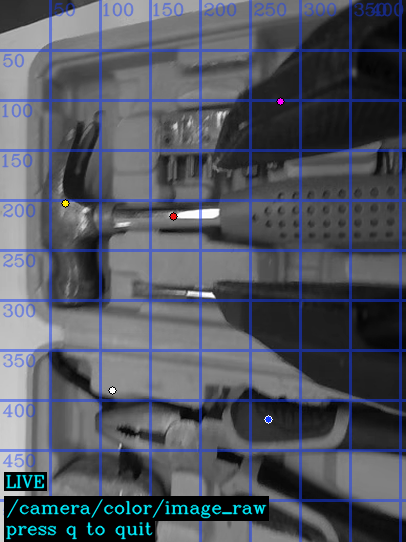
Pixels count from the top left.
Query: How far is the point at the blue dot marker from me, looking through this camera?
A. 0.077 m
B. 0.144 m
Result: B
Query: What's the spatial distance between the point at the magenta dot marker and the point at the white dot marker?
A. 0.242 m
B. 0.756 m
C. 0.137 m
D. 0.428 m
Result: C
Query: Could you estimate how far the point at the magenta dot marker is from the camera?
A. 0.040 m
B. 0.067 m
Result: B
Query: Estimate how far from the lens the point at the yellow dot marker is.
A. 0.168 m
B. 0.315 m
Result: A
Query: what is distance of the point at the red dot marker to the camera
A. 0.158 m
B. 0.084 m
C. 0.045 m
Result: A
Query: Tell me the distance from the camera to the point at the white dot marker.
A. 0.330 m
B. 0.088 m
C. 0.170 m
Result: C
